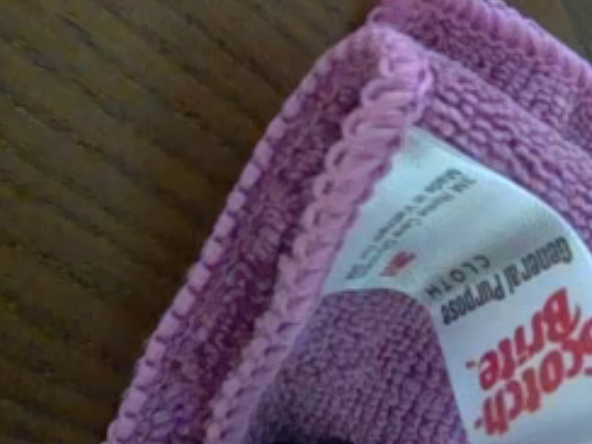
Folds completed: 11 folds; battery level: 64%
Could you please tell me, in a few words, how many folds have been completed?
11 folds
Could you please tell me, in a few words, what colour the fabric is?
Pinkish purple
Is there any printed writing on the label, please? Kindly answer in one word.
Yes
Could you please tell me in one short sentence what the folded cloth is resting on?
The cloth is resting on a dark brown, wood-grained surface.
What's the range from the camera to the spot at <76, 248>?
7.9 cm.
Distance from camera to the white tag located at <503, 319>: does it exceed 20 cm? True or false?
False.
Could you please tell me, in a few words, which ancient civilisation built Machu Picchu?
The Inca
